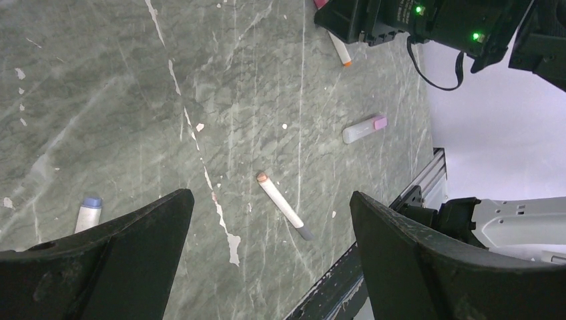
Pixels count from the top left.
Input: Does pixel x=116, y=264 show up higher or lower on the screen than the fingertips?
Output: lower
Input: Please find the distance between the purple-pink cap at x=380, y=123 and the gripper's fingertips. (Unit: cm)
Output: ~37.9 centimetres
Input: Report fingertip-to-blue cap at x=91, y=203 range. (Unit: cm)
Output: ~14.3 centimetres
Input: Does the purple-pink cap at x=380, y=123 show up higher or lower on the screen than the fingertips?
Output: higher
